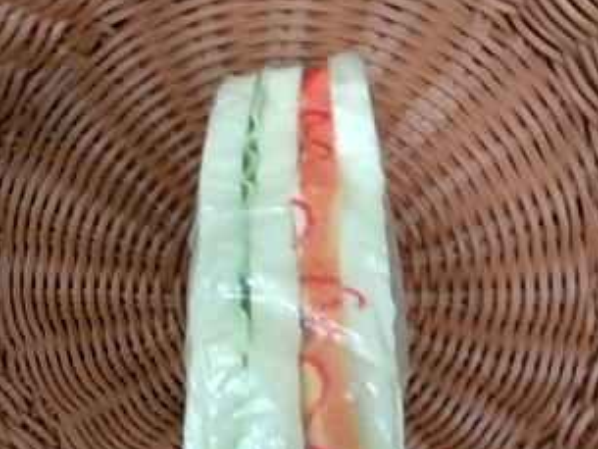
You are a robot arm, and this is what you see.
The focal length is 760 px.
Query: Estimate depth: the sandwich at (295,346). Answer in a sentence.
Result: I'd say 176 mm.
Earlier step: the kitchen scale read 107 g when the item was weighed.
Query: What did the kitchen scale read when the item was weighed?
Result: The kitchen scale read 107 g.
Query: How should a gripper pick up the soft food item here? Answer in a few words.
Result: Grip it gently, without squashing it
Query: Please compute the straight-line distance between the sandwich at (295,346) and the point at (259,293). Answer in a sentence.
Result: It comes to 17 mm.
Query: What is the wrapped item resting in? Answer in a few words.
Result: A brown woven basket
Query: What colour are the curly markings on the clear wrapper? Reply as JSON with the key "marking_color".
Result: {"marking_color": "red"}
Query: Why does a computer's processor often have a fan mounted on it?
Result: The fan moves heat away so that the processor doesn't overheat.
